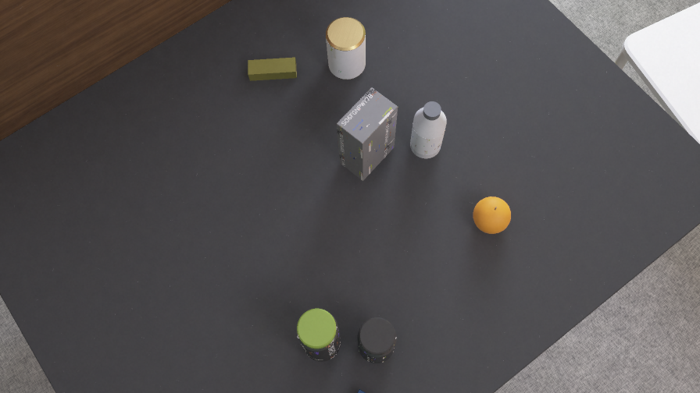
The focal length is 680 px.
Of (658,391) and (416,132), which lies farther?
(658,391)

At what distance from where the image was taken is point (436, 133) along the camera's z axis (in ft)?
3.889

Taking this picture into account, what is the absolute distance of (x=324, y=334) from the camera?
1.018 metres

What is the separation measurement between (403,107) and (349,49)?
0.161 m

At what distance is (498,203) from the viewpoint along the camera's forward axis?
118.0 cm

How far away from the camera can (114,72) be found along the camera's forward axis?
4.464ft

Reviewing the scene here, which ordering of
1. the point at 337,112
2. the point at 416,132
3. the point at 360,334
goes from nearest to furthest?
the point at 360,334 < the point at 416,132 < the point at 337,112

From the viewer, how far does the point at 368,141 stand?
3.706ft

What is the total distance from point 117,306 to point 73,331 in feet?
0.277

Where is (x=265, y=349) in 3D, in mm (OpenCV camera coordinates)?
(-145, 262, 1156)

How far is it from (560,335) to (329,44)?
0.661 m

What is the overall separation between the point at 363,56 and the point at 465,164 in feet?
0.929

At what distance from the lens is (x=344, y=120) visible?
112.8cm

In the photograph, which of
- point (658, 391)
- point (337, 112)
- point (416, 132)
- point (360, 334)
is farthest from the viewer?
point (658, 391)

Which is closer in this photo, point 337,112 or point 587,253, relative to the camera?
point 587,253

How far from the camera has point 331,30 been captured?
125.5cm

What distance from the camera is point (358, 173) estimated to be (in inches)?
49.03

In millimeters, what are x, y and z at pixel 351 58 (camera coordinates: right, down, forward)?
(2, -259, 1271)

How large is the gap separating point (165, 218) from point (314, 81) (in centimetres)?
39.3

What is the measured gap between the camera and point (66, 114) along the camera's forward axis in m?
1.328

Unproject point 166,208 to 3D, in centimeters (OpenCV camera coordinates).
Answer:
(-33.9, 2.2, 125.3)

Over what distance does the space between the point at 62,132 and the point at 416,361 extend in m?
0.801
